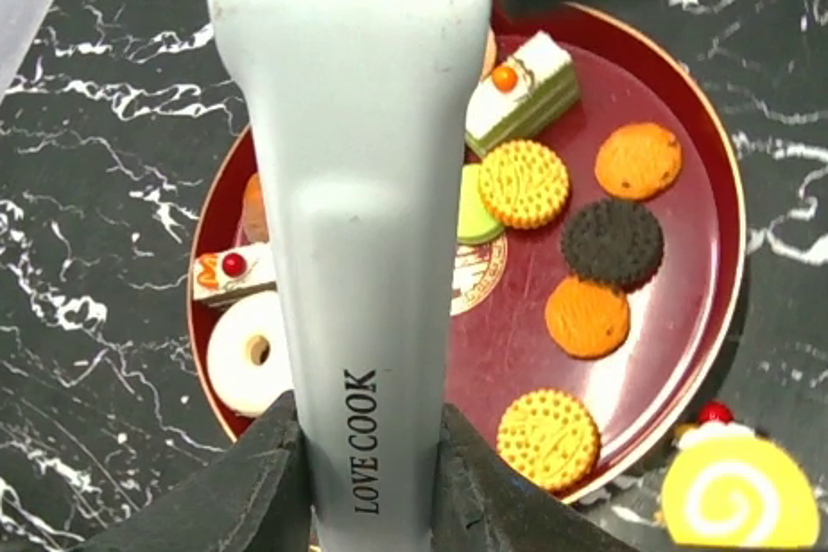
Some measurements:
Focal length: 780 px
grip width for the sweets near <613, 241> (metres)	0.05
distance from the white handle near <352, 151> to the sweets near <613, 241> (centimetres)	34
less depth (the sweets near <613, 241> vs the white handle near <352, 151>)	white handle
